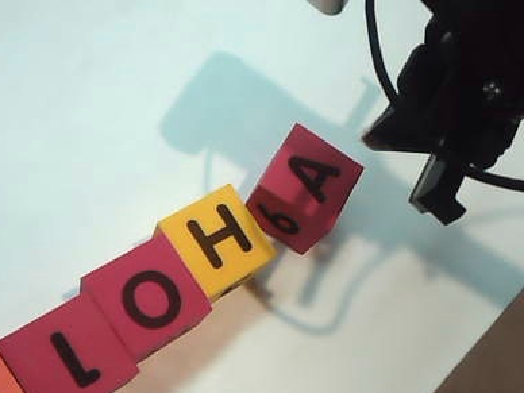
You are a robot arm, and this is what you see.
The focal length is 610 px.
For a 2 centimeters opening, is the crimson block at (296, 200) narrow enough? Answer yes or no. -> no
